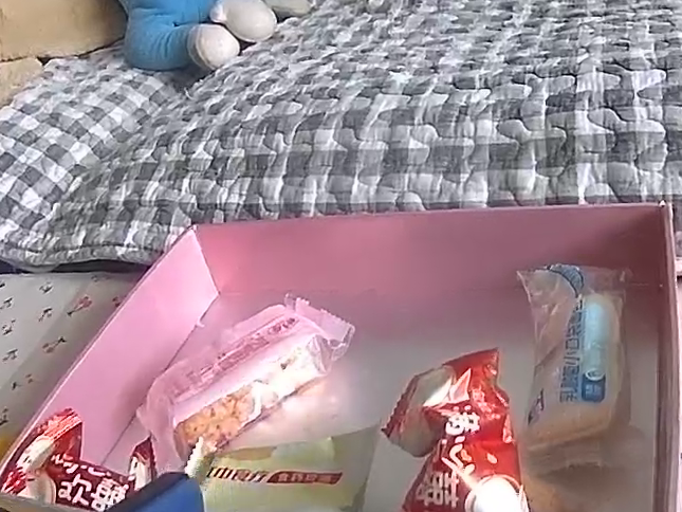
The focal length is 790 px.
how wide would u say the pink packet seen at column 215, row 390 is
4 centimetres
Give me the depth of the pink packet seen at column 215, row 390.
32 centimetres
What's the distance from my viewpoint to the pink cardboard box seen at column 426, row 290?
40 centimetres
